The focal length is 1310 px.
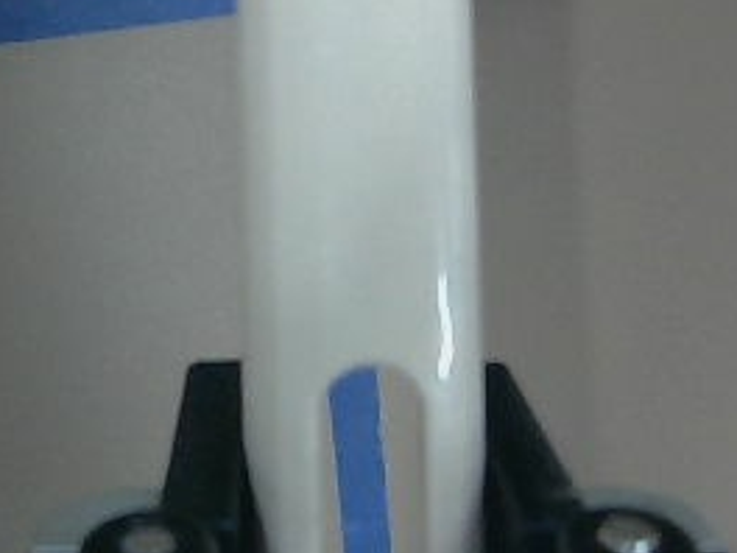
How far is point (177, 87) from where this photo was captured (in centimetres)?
22.7

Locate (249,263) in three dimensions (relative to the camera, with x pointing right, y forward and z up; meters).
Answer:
(-0.013, 0.144, 0.001)

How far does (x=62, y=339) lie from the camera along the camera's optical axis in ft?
0.816

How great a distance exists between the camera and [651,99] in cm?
24.3

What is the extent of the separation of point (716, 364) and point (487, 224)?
6.0 cm

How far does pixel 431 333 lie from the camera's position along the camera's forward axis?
14.1 cm

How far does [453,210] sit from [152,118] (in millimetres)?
102

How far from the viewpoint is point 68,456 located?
10.33 inches

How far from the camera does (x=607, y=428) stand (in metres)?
0.279

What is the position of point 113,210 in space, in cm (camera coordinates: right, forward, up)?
(-4.7, 23.7, 1.2)

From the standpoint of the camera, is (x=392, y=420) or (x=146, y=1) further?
(x=146, y=1)

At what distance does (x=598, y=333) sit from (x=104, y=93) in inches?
4.31

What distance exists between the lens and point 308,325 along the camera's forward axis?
140 millimetres

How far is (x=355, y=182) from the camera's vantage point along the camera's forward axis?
5.45 inches

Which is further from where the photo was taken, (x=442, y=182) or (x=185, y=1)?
(x=185, y=1)

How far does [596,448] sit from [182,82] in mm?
118

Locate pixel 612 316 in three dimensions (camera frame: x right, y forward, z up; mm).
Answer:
(48, 266, -8)

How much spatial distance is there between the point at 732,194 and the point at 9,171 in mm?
136

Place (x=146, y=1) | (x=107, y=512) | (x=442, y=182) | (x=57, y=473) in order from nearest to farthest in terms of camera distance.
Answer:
1. (x=107, y=512)
2. (x=442, y=182)
3. (x=146, y=1)
4. (x=57, y=473)

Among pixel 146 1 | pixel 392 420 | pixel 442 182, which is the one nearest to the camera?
pixel 442 182

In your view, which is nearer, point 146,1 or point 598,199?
point 146,1

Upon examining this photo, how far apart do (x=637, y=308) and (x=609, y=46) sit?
0.056 m

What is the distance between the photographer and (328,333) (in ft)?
0.460
